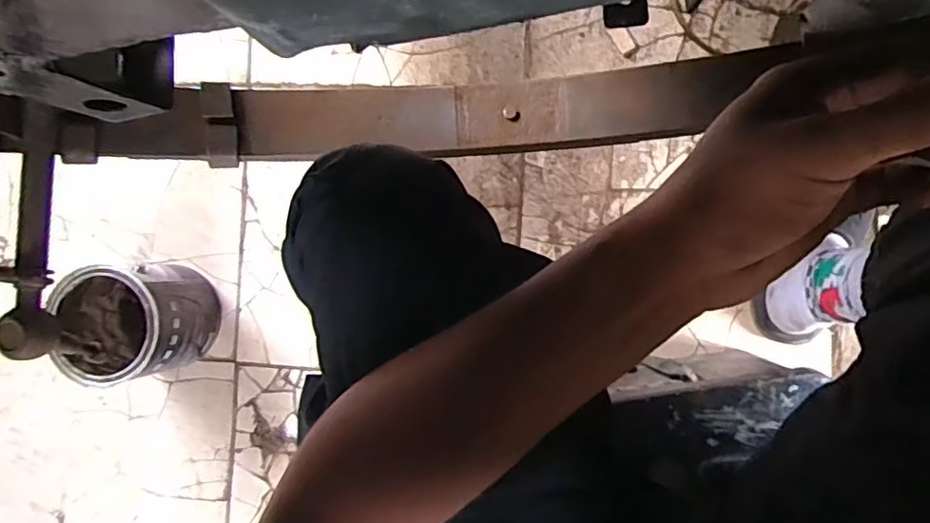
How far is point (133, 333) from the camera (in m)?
0.73
